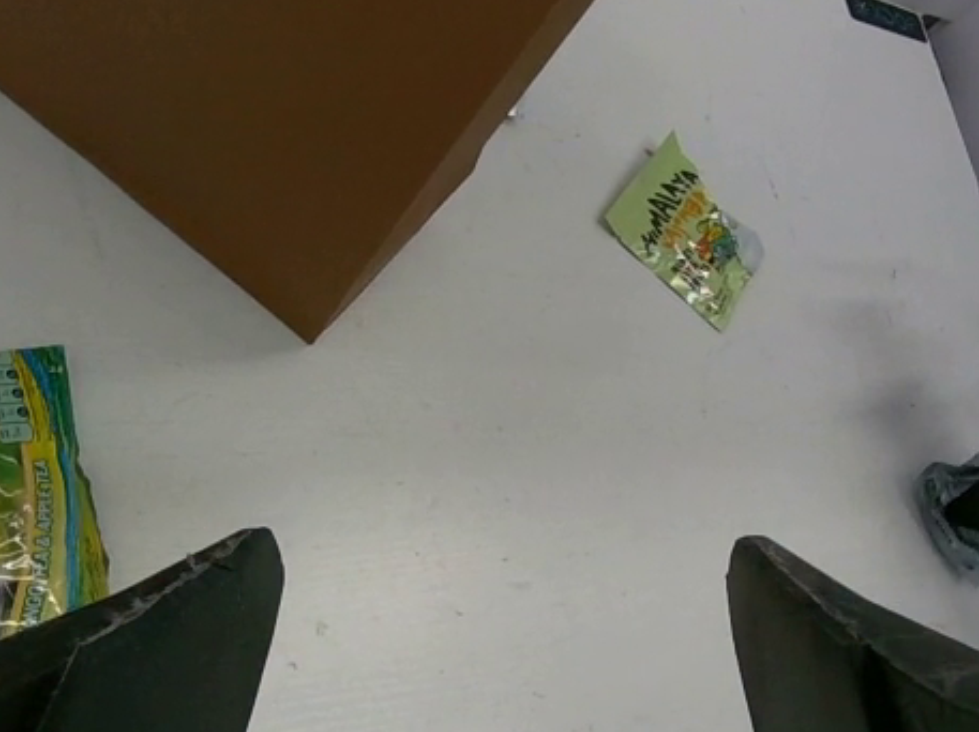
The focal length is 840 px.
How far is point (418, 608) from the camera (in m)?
0.393
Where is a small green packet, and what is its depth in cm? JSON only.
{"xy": [705, 255], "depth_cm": 54.1}
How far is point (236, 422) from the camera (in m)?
0.376
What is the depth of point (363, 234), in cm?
32.6
